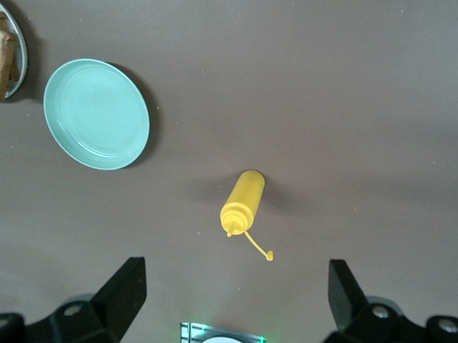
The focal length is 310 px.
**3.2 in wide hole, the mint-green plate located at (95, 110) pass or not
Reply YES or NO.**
NO

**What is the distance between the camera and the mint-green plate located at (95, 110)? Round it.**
The camera is 22 in from the mint-green plate located at (95, 110).

